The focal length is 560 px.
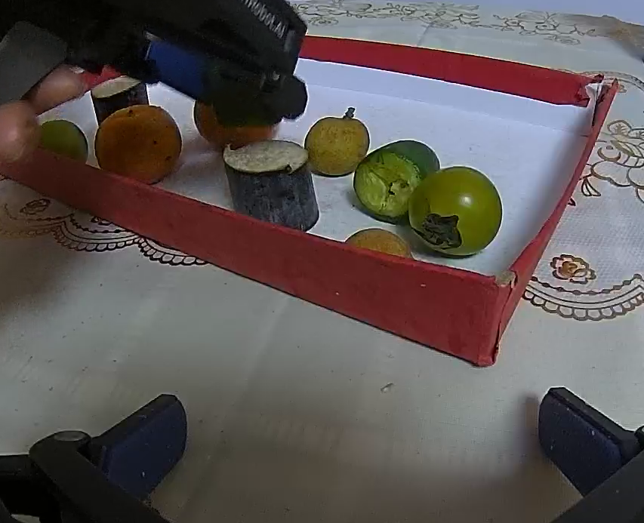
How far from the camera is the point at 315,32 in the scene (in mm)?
495

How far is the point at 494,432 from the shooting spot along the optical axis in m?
0.150

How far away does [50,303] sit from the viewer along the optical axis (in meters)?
0.210

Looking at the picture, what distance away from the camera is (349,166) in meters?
0.261

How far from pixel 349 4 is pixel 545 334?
519 mm

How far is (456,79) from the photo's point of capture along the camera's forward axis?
0.312m

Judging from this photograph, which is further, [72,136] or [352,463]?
[72,136]

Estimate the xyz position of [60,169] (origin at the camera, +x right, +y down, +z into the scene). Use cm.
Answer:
(-12.5, -4.4, 24.8)

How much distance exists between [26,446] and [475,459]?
0.439ft

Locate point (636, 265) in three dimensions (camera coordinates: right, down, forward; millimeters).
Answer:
(125, 1, 203)

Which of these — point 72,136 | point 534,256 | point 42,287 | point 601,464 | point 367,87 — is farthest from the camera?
point 367,87

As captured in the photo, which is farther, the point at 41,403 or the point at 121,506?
the point at 41,403

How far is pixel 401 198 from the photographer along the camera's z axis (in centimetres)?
22.6

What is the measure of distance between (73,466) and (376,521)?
81mm

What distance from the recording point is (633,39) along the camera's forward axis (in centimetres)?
47.5

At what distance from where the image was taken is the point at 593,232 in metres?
0.223

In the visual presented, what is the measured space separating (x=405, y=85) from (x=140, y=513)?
0.307 meters

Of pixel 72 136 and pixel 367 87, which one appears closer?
pixel 72 136

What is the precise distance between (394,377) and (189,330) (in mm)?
73

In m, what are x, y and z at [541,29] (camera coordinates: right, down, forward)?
(0.214, -0.232, 0.499)

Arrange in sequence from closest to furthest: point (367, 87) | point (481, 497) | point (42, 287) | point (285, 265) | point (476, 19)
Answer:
point (481, 497), point (285, 265), point (42, 287), point (367, 87), point (476, 19)

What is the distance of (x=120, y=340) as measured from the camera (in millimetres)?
191
